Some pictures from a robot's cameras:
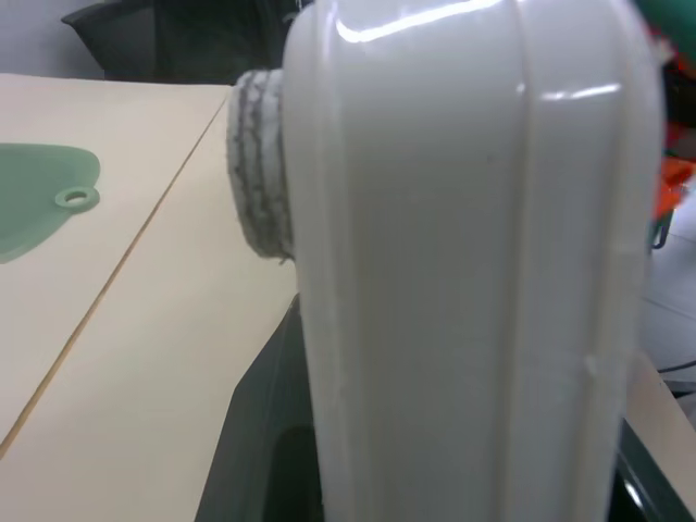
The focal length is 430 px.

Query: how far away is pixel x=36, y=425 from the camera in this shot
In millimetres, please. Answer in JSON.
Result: {"value_mm": 238}
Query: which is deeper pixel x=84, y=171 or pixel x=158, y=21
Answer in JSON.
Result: {"value": "pixel x=158, y=21"}
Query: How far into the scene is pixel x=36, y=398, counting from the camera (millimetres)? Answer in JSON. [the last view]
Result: {"value_mm": 251}
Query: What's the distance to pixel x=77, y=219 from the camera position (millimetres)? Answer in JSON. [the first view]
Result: {"value_mm": 377}
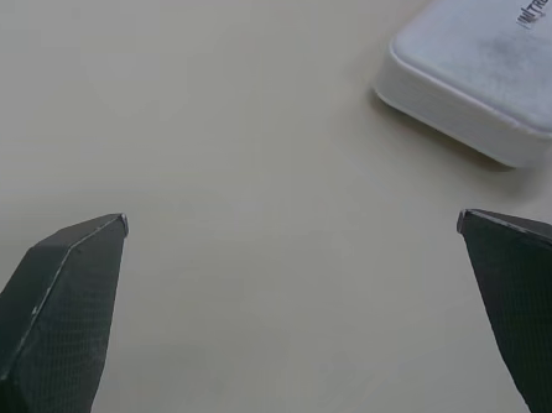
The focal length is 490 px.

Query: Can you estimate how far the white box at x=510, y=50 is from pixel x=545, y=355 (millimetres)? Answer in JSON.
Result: {"value_mm": 181}
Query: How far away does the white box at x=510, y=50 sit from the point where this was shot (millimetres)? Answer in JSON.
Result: {"value_mm": 219}
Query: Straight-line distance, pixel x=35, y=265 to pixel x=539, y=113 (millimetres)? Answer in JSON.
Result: {"value_mm": 192}
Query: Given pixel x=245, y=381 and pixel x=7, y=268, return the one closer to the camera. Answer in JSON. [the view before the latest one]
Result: {"value": "pixel x=245, y=381"}
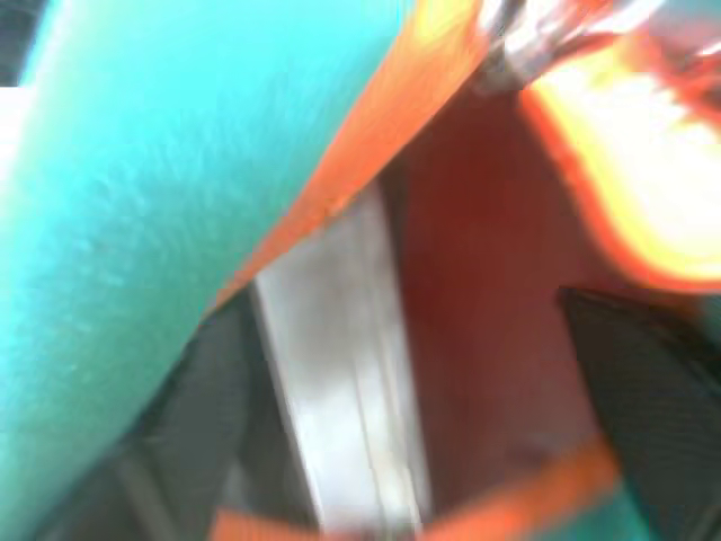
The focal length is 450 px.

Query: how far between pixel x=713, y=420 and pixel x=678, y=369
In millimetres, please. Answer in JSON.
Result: {"value_mm": 7}
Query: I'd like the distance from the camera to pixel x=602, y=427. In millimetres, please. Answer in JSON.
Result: {"value_mm": 74}
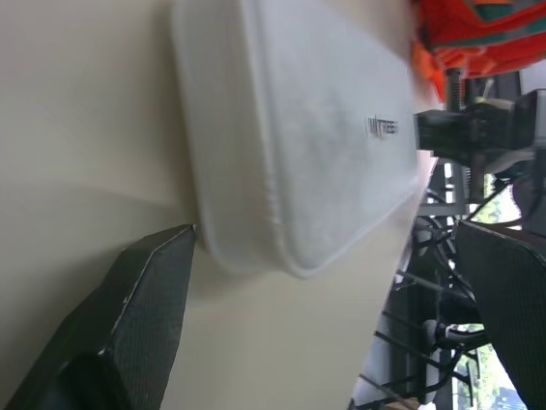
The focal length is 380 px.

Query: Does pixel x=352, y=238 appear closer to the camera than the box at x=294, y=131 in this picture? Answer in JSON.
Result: {"value": false}
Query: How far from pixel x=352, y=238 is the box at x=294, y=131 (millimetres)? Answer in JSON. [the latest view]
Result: {"value_mm": 49}
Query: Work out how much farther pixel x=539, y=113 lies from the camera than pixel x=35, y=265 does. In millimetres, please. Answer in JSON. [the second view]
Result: {"value_mm": 126}
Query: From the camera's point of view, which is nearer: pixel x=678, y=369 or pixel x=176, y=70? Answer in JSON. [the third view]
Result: {"value": "pixel x=176, y=70"}
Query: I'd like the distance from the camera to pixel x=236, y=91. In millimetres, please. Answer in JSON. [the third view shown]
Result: {"value_mm": 41}
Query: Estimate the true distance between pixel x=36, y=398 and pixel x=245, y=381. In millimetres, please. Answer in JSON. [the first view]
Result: {"value_mm": 257}
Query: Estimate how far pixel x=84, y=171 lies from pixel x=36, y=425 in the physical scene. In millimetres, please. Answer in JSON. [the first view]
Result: {"value_mm": 272}
